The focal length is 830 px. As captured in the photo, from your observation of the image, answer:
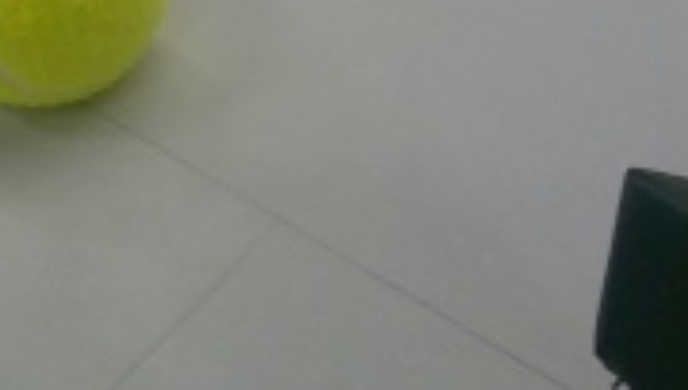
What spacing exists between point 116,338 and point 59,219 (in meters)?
0.035

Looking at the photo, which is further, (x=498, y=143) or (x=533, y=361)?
(x=498, y=143)

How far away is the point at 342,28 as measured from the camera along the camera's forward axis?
0.775 feet

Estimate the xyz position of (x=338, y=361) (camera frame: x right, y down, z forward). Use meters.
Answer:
(-0.002, 0.033, 0.169)

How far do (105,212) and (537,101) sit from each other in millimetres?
112

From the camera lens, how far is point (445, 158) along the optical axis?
0.208m

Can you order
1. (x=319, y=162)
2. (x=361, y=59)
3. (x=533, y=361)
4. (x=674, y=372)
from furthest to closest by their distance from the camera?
(x=361, y=59) → (x=319, y=162) → (x=533, y=361) → (x=674, y=372)

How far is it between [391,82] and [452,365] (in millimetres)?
82

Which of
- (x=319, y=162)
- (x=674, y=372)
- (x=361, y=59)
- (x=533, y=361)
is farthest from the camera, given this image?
(x=361, y=59)

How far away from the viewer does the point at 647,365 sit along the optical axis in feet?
0.328

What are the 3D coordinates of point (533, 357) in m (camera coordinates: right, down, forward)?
(0.036, 0.032, 0.174)

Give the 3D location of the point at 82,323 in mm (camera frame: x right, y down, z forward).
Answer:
(-55, 27, 168)

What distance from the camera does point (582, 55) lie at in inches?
9.28

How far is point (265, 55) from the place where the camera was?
0.227 meters

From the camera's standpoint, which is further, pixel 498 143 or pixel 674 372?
pixel 498 143

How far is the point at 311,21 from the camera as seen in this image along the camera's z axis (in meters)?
0.238

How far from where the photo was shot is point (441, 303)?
18.1 centimetres

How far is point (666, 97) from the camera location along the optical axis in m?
0.228

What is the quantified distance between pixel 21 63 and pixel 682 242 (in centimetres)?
13.6

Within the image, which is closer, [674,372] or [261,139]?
[674,372]

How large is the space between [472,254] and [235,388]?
6.1cm

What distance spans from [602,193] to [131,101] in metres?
0.115

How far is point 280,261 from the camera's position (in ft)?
0.601
